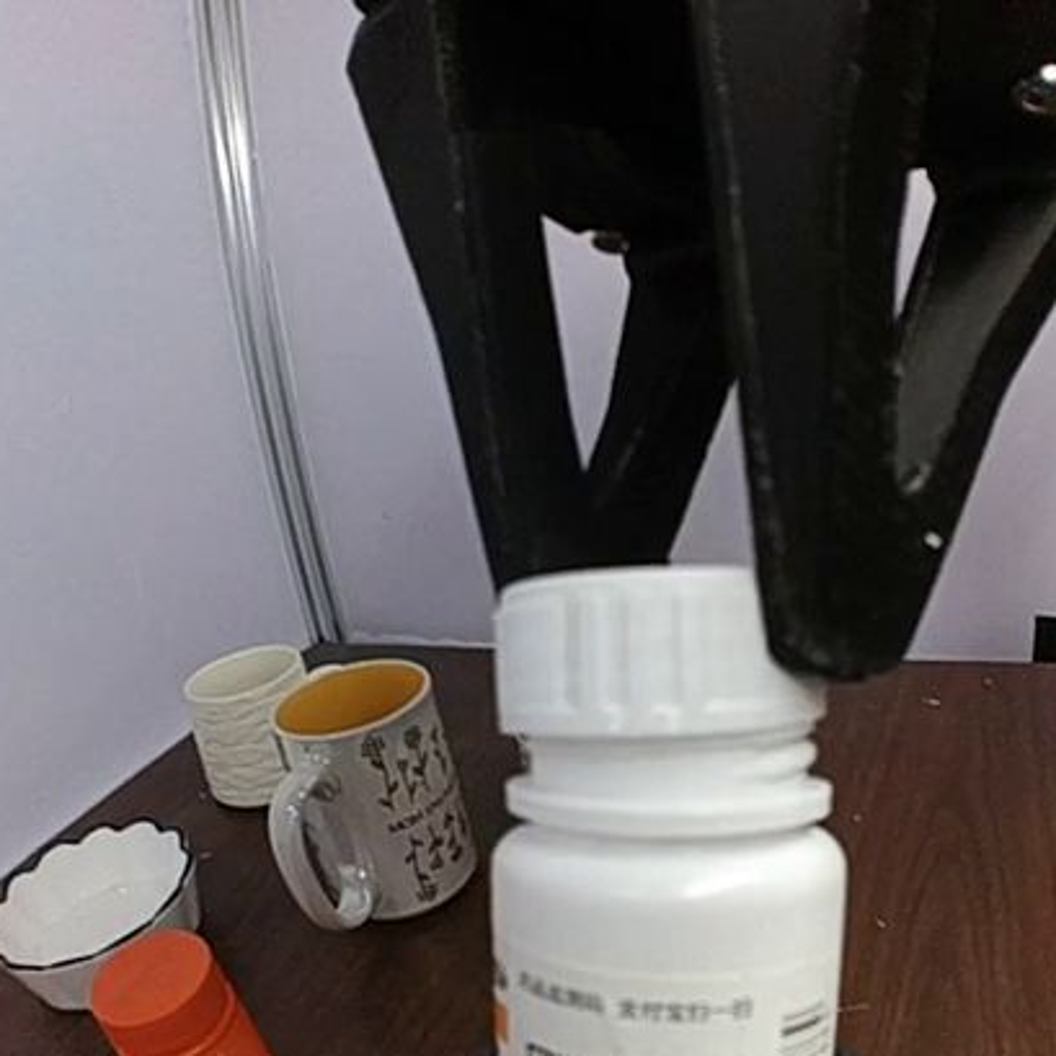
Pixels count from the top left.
- Two boxes are each made to snugly fit one item, the mug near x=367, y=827 or the white cap near x=615, y=651. Which box is made for the mug, the smaller box or the bigger box?
- The bigger box.
- Suppose a drawer is sized exactly for the white cap near x=615, y=651. Could the mug go in it?
- No.
- If y grows downward from the top of the photo, does the white cap near x=615, y=651 have a bigger y than the white bottle near x=672, y=879?
- No.
- Which side of the white cap near x=615, y=651 is the mug not on, left or right?
- Right.
- Drawing a vertical line through the orange bottle near x=169, y=1008, how many of the white cap near x=615, y=651 and the orange bottle near x=169, y=1008 lie strictly to its left in the picture: none or one?
- None.
- If the white bottle near x=672, y=879 and the mug were towed in a line straight toward the camera, would the mug be in front?
- No.
